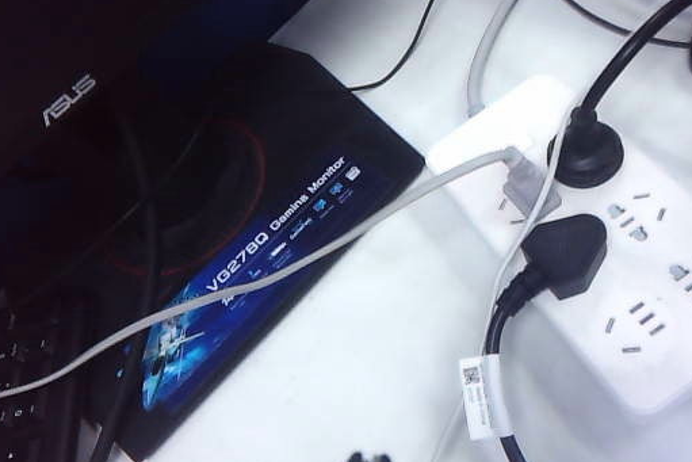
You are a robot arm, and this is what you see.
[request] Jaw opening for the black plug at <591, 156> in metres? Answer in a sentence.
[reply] My estimate is 0.032 m.
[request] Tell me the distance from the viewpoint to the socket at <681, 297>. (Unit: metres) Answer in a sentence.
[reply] The depth is 0.274 m.
